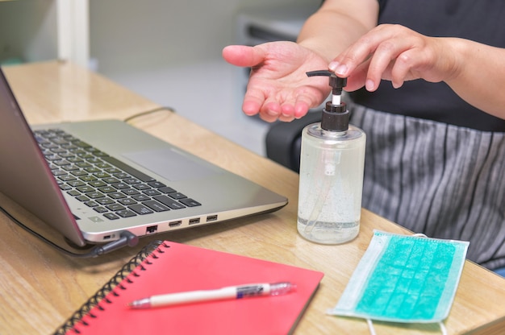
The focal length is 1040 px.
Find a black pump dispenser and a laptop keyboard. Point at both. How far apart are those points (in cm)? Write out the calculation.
Black pump dispenser: at (331, 109), depth ≈ 97.1 cm
Laptop keyboard: at (105, 179), depth ≈ 109.0 cm
Difference in the image plane ≈ 23.7 cm
Depth difference = 109.0 − 97.1 = 11.9 cm
Total distance = √(difference in the image plane² + depth difference²) = √(23.7² + 11.9²) = 26.5 cm
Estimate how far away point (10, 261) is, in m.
0.981
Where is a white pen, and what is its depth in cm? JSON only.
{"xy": [215, 295], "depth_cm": 90.0}
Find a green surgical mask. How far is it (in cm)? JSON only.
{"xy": [404, 279], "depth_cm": 93.9}
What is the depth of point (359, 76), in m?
1.042
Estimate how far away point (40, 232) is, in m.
1.033
